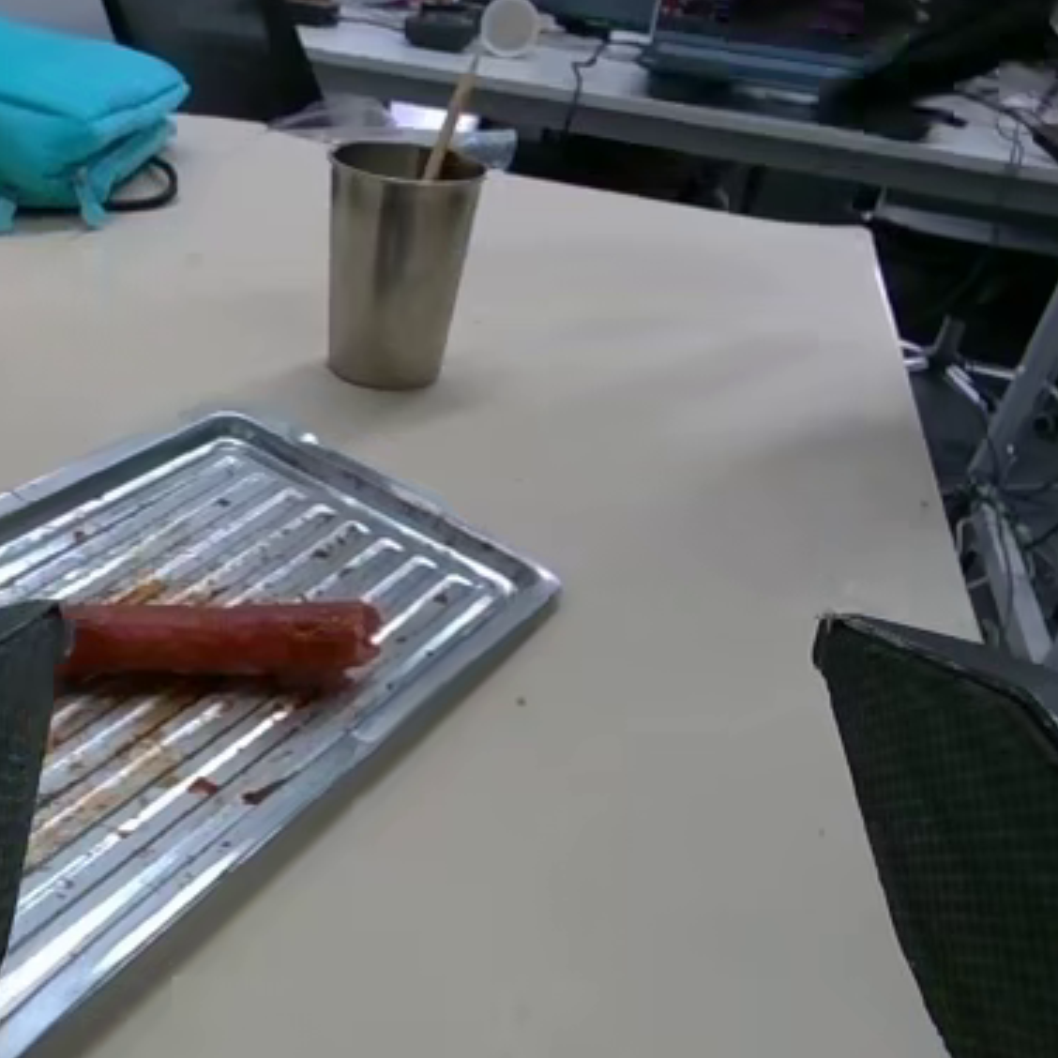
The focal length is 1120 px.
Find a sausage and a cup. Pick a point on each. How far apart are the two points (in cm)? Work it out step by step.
Sausage: pixel (215, 642), depth ≈ 28.2 cm
Cup: pixel (398, 268), depth ≈ 42.7 cm
Difference in the image plane ≈ 14.4 cm
Depth difference = 42.7 − 28.2 = 14.5 cm
Straight-line distance = √(difference in the image plane² + depth difference²) = √(14.4² + 14.5²) = 20.4 cm
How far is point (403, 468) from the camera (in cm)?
40.1
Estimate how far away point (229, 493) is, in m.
0.366
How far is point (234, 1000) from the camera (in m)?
0.203
